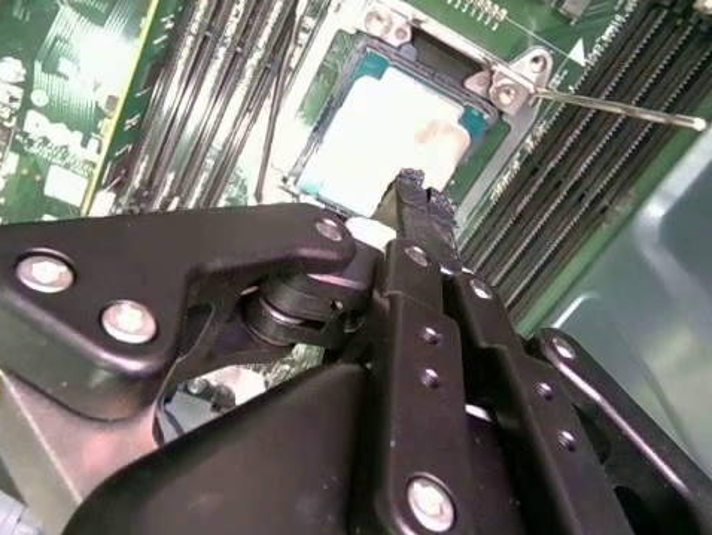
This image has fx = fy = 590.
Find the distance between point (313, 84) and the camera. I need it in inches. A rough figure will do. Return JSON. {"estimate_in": 7}
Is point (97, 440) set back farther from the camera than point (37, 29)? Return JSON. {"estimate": false}
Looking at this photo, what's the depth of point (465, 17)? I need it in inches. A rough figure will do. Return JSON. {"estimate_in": 7}
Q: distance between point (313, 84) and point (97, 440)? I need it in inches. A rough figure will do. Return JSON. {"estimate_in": 6}
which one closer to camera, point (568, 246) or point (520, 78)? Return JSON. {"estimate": "point (520, 78)"}
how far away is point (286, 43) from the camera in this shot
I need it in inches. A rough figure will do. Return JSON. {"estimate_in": 7}
